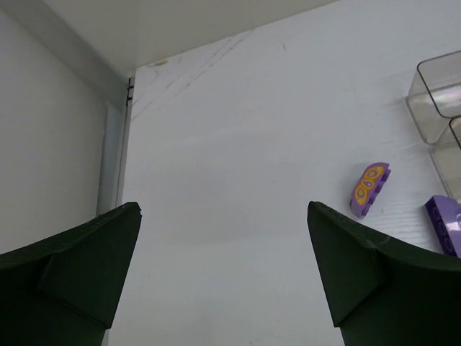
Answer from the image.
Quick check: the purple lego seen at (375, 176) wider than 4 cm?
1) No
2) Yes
1
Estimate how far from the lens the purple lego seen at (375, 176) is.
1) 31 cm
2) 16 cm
1
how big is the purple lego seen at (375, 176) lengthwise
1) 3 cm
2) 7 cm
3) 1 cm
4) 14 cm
2
